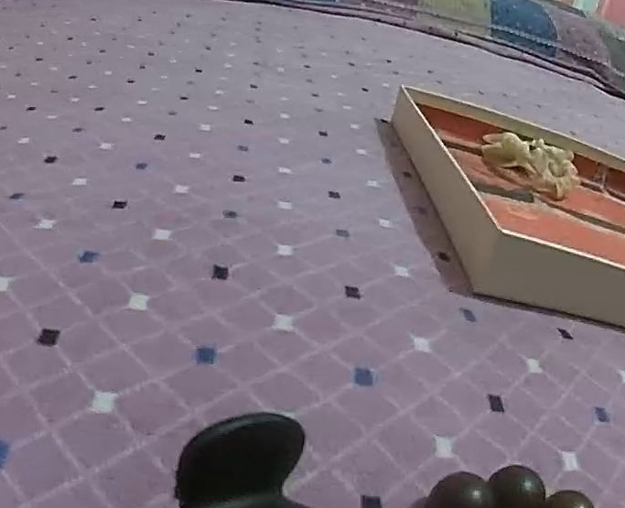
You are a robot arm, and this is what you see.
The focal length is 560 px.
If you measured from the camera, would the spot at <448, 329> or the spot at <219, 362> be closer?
spot at <219, 362>
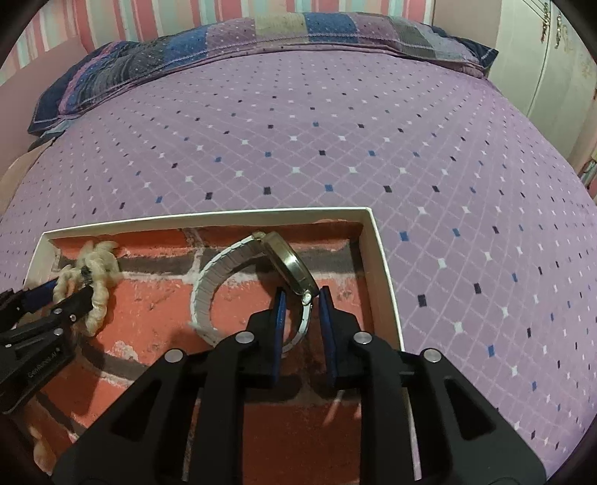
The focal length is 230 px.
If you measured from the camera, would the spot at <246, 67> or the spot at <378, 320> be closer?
spot at <378, 320>
